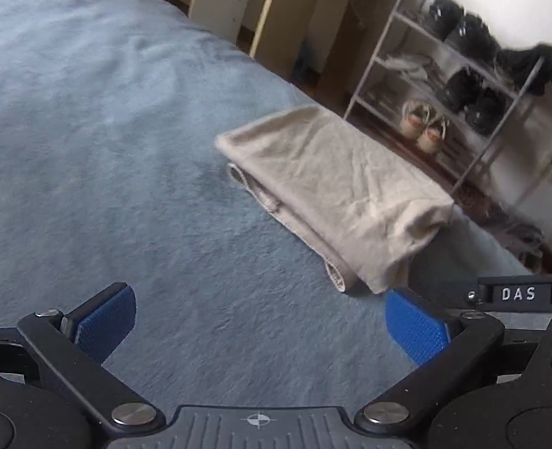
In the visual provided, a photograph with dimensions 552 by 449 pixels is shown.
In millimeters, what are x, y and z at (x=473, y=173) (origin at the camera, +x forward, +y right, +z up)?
(1402, 696, 170)

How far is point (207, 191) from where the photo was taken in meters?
0.457

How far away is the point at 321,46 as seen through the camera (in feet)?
4.569

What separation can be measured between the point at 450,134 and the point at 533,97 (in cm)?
30.8

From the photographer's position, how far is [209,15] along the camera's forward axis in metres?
1.231

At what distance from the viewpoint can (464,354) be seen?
0.273ft

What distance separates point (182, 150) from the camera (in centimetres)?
48.4

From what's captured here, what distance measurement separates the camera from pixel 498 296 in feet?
0.753

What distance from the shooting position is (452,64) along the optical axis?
119.6cm

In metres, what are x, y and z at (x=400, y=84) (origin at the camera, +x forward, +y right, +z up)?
(1.300, 0.404, 0.445)

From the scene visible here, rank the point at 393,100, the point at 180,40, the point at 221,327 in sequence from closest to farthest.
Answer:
1. the point at 221,327
2. the point at 180,40
3. the point at 393,100

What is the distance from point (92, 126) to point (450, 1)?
1.008 meters

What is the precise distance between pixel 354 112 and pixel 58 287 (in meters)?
1.229

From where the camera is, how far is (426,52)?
1.255 metres

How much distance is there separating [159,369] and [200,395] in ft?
0.128

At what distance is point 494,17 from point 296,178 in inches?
41.53

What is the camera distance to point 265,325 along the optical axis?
1.214 feet

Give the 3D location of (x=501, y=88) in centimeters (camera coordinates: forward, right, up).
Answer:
(100.0, 60.9, 35.4)

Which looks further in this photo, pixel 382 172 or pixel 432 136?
pixel 432 136

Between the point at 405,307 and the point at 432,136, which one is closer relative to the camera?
the point at 405,307

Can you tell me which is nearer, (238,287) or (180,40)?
(238,287)

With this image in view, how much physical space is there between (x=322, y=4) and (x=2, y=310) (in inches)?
53.26

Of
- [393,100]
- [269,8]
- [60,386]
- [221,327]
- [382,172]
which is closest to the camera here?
[60,386]
